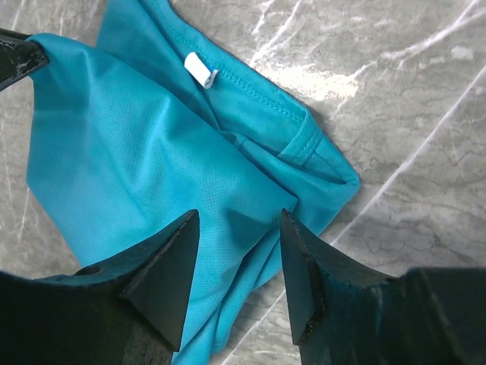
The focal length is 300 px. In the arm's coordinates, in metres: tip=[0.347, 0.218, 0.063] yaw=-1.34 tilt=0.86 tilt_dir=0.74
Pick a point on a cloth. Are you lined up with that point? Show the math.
Cloth: pixel (137, 146)
Going straight down, the gripper lands at: (250, 212)
Error right in the picture ≈ -0.073 m
Error up in the picture ≈ 0.034 m
Picture right, in the arm's axes = (cos(yaw), sin(yaw)) = (cos(-1.34), sin(-1.34)) = (0.229, -0.973)
Picture up, in the arm's axes = (-sin(yaw), cos(yaw)) = (0.973, 0.229)
Move = error right * picture right + error up * picture up = -0.073 * (0.229, -0.973) + 0.034 * (0.973, 0.229) = (0.016, 0.079) m
Goal = tip + move = (0.347, 0.218) + (0.016, 0.079) = (0.363, 0.297) m
Distance to move = sqrt(0.016^2 + 0.079^2) = 0.081 m
Lined up (within 0.02 m)? 0.081 >= 0.02, so no
